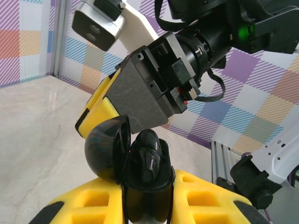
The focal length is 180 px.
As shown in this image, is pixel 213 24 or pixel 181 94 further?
pixel 213 24

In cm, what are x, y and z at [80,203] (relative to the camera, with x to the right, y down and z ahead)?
(-2.3, 3.1, 6.2)

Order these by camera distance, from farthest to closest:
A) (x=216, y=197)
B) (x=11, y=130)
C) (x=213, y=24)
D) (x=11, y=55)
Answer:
(x=11, y=55)
(x=11, y=130)
(x=213, y=24)
(x=216, y=197)

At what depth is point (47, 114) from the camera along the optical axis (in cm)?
54.2

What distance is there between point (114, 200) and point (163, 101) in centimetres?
10.9

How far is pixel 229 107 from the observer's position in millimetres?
675

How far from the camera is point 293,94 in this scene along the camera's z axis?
1.971 feet

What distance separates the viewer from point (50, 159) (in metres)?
0.411

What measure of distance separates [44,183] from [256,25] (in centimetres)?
42.4

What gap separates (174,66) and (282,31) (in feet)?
0.435

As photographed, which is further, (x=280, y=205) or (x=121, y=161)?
(x=280, y=205)

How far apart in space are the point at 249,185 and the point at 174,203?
38.5 centimetres

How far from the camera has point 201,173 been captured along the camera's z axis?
21.32 inches

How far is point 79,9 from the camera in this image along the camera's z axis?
0.495 feet

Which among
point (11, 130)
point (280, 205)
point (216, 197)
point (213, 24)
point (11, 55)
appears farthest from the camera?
point (11, 55)

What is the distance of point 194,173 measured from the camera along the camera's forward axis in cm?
53.1

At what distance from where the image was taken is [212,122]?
715 mm

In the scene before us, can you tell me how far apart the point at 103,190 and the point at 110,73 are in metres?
0.736

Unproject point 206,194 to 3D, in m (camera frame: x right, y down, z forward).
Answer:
(0.022, 0.030, 0.067)

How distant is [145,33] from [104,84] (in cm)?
6.2

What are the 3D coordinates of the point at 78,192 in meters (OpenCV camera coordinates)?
(-0.024, 0.029, 0.065)

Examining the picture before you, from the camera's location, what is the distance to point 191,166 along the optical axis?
55.5cm
